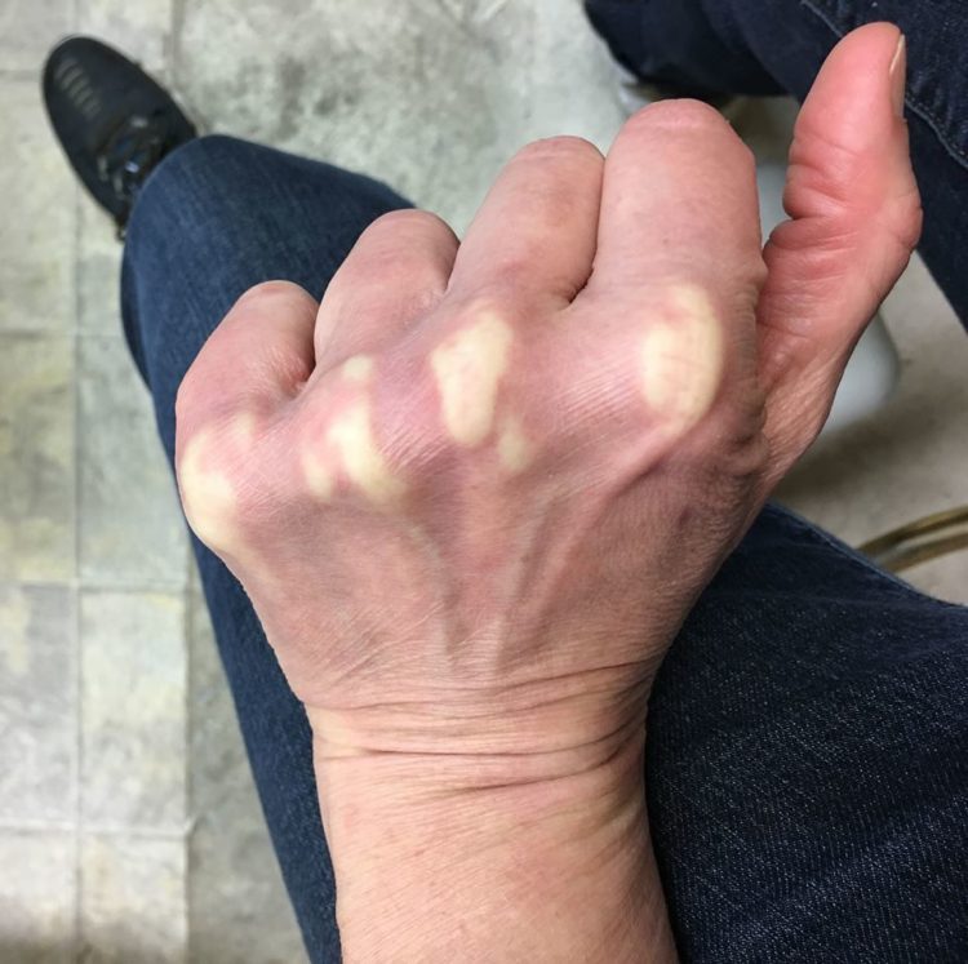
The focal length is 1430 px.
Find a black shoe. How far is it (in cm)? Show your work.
Pixel: (109, 120)
Edges: (70, 38), (140, 187)
Apparent size = √((140 - 70)² + (187 - 38)²) = 165 px
Physical size ≈ 18.0 cm
Distance = focal length · physical size / apparent size = 1430 · 18.0 / 165 = 156.0 cm
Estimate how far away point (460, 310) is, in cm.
60.9
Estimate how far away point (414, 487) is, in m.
0.621
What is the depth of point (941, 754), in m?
0.797
